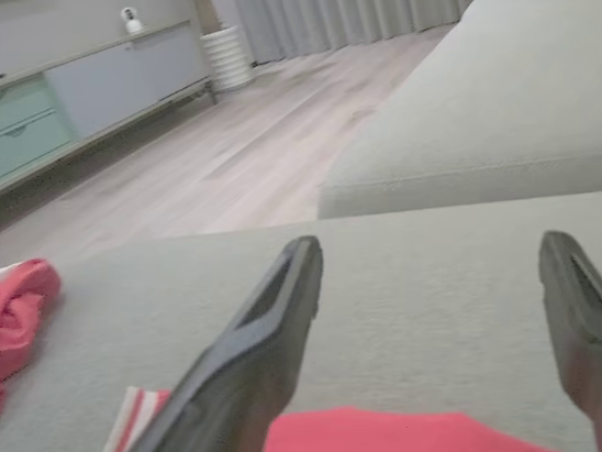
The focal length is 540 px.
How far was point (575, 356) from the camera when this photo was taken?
0.079 meters

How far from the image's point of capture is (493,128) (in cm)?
62.8

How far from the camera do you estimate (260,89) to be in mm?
3432

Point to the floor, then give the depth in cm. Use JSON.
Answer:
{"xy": [246, 165], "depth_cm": 210.3}

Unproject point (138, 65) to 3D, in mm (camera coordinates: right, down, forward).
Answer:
(-798, -813, 2943)

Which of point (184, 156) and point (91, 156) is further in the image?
point (91, 156)

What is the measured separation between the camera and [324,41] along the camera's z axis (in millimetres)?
4105

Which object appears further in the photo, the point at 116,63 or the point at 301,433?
the point at 116,63

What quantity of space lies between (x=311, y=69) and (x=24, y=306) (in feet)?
10.540

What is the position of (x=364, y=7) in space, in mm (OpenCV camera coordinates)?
(445, -1571, 3835)

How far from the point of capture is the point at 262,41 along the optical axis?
14.265ft

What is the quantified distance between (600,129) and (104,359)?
52.0 centimetres

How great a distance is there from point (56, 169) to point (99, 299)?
8.663 ft

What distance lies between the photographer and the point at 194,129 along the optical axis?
9.728 ft

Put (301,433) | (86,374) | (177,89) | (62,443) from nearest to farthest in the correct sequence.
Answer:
(301,433), (62,443), (86,374), (177,89)

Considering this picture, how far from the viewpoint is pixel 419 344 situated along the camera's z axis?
298mm

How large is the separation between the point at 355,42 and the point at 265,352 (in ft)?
13.694

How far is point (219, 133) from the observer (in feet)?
8.911
